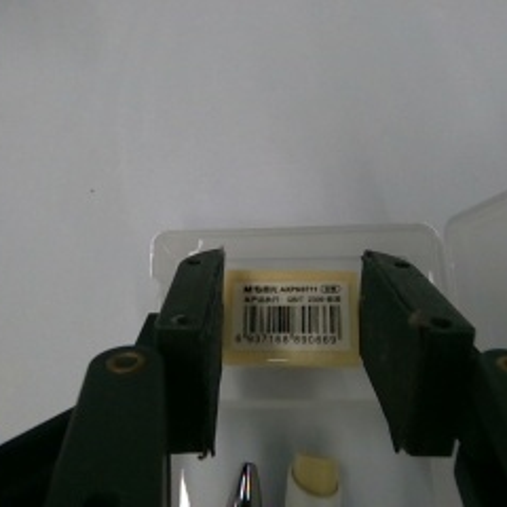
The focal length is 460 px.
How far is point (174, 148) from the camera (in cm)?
15.1
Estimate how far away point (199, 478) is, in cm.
12.0
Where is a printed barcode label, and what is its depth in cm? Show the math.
Pixel: (288, 307)
Endpoints: (227, 316), (354, 319)
Size in pixels = √((354 - 227)² + (319 - 316)²) = 127 px
Real size ≈ 2.5 cm
Depth = focal length · real size / size in pixels = 460 · 2.5 / 127 = 9.1 cm
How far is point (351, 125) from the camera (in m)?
0.15
